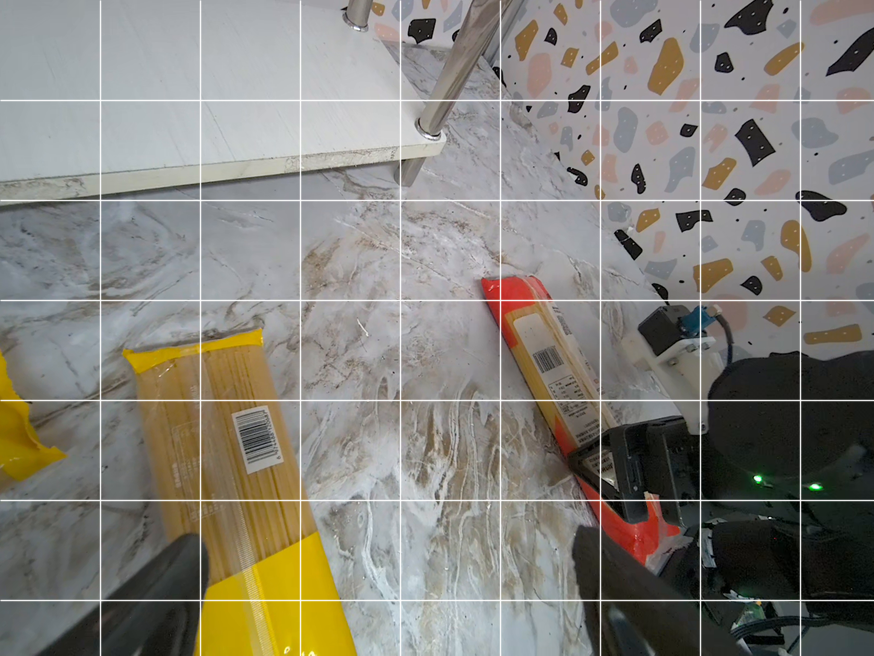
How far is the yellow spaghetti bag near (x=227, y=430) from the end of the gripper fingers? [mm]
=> 176 mm
